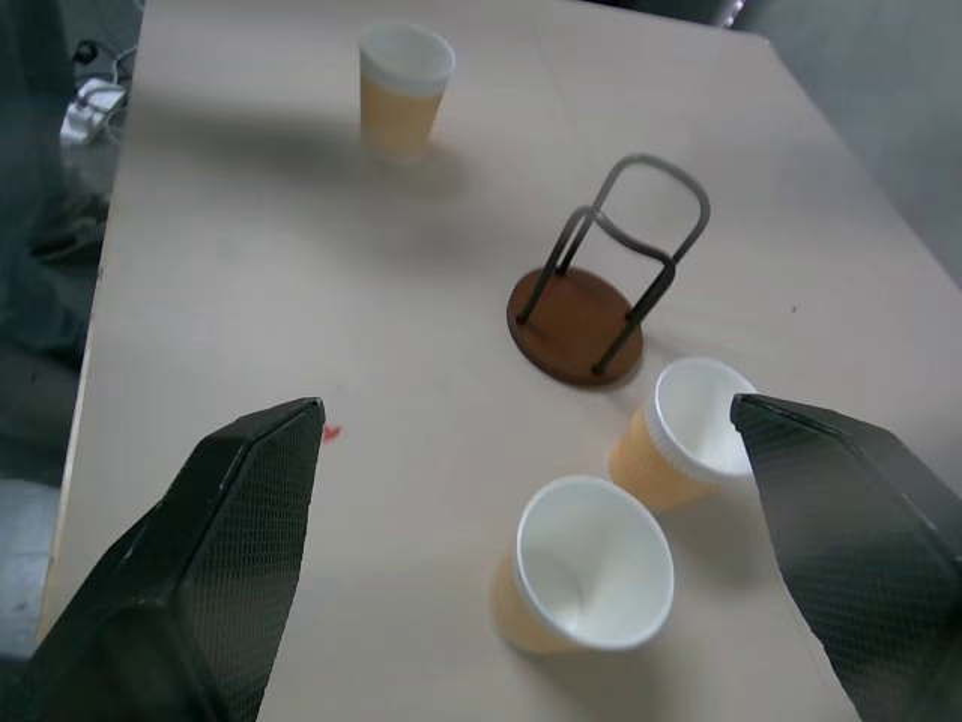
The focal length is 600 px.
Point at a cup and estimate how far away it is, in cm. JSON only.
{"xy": [582, 579], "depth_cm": 33.3}
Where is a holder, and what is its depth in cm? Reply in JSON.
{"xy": [582, 309], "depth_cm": 44.8}
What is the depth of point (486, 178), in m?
0.511
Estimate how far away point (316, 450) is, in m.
0.099
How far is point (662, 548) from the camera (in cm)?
27.3
